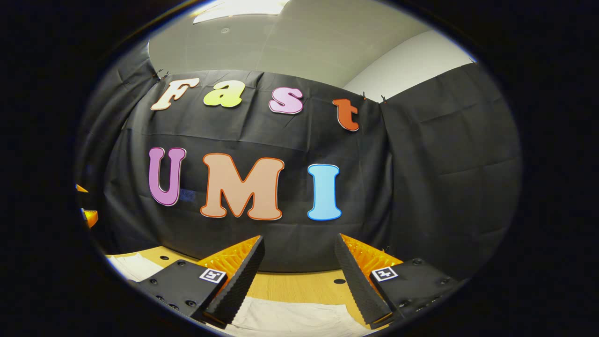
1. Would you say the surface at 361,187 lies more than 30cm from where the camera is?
Yep.
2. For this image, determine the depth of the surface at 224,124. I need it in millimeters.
622mm.
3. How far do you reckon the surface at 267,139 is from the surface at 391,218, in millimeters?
895mm.
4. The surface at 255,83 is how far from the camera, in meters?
0.723m.
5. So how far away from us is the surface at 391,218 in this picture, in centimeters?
77.4cm.
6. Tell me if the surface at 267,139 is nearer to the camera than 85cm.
Yep.
